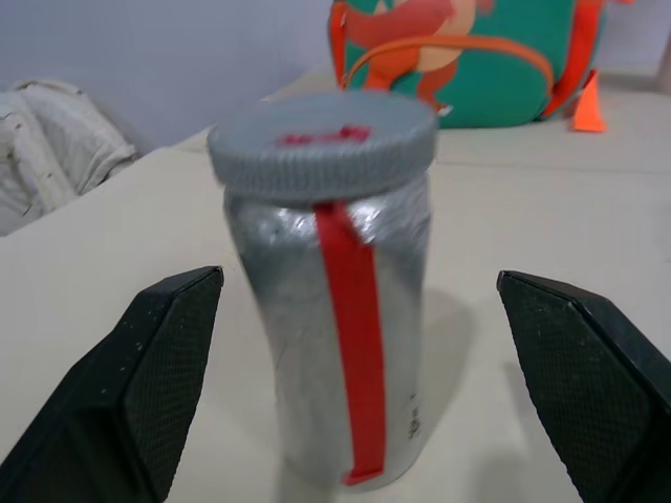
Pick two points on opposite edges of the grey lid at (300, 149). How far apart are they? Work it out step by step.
Actual size ≈ 4.9 cm
Edges: (211, 159), (435, 134)
Size in the image = √((435 − 211)² + (159 − 134)²) = 225 px
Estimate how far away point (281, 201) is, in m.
0.09
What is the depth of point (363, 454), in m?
0.12
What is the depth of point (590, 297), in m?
0.07
